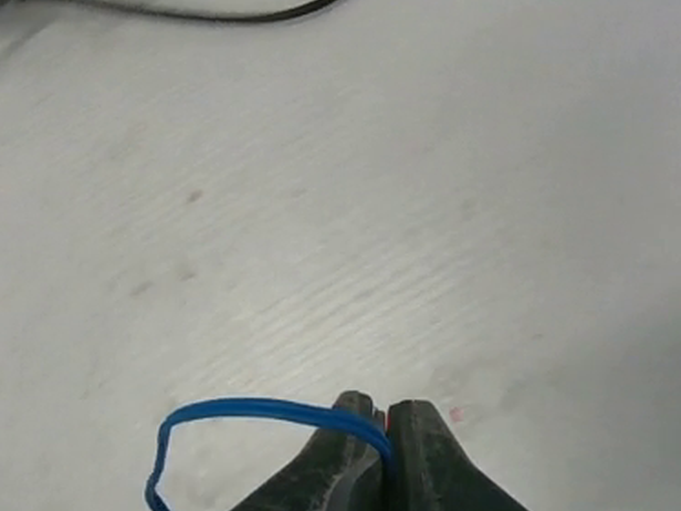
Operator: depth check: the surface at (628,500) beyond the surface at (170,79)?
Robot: no
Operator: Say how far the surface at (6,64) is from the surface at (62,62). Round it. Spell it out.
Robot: one inch
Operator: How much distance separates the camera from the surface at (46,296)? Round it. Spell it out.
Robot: thirteen inches
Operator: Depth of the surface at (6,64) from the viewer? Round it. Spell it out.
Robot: fourteen inches
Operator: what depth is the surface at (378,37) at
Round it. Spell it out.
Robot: twelve inches
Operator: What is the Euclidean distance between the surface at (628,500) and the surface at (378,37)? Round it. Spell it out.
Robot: eight inches
